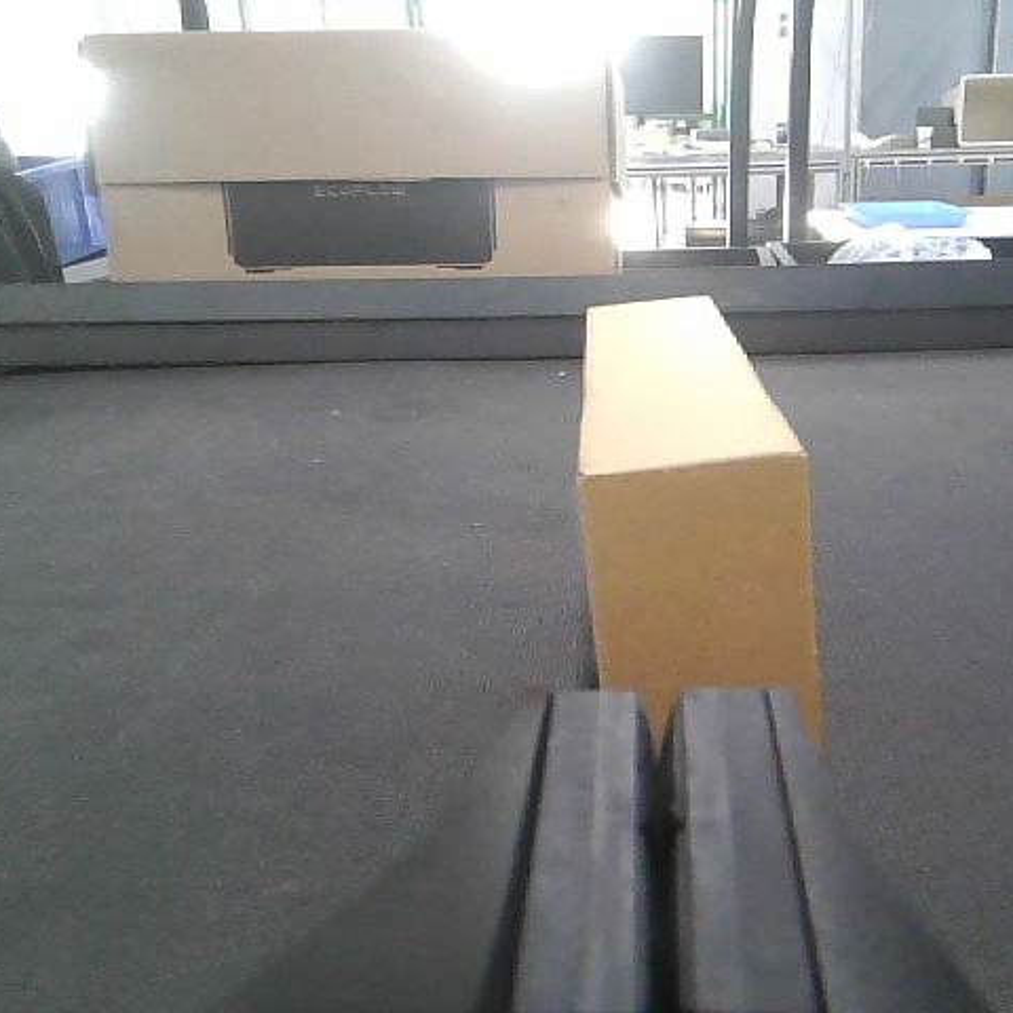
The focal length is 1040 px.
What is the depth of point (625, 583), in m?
0.220
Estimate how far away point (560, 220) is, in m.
0.964
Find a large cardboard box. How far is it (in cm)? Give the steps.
Position in the image: (349, 161)
Opposite edges: (88, 157), (614, 151)
Apparent size = √((614 − 88)² + (157 − 151)²) = 526 px
Physical size ≈ 47.0 cm
Distance = focal length × physical size / apparent size = 1040 × 47.0 / 526 = 92.9 cm
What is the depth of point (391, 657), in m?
0.460
